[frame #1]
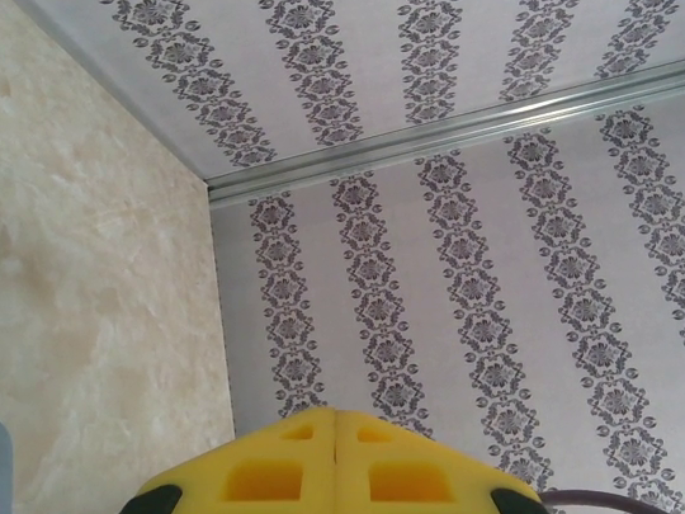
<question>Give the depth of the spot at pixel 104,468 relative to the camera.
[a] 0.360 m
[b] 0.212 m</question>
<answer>a</answer>
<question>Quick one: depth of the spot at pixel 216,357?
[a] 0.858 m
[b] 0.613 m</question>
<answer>b</answer>
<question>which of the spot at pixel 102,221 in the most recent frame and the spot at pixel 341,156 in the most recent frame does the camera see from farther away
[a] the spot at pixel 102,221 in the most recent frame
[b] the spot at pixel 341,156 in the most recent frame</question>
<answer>b</answer>
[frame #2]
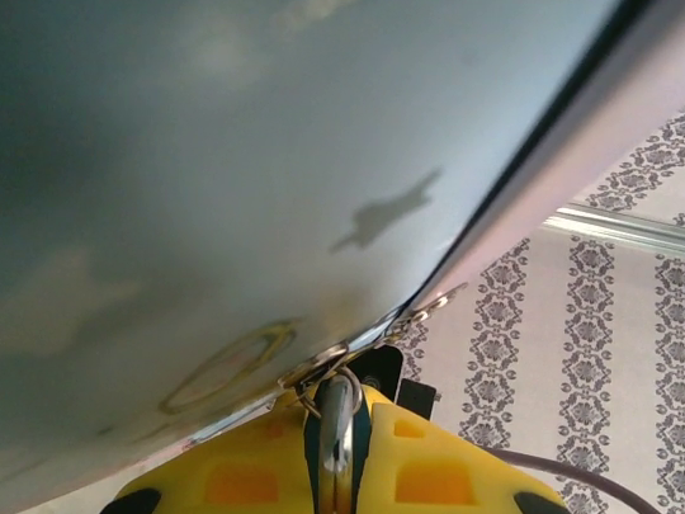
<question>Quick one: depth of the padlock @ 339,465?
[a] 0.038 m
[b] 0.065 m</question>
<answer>b</answer>
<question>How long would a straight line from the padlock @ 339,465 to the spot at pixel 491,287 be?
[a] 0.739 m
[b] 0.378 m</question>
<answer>a</answer>
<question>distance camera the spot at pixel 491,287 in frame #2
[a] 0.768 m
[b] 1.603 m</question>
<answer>a</answer>
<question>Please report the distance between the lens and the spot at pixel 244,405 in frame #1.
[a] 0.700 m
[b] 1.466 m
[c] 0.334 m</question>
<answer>a</answer>
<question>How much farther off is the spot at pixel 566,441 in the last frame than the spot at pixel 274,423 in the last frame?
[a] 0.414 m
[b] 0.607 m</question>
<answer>b</answer>
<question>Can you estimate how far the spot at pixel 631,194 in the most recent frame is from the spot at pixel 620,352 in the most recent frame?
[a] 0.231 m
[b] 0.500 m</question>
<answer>a</answer>
